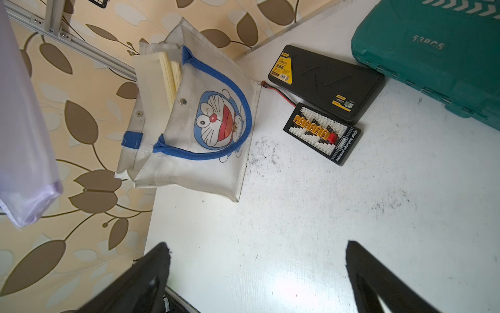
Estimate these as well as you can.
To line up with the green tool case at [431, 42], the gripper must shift right.
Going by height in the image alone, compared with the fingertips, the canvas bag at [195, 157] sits higher.
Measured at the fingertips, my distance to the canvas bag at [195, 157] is 256 mm.
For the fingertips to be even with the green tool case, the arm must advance 207 mm.
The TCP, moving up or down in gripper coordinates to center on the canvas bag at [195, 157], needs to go 62 mm down.
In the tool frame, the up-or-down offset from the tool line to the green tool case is 107 mm up.
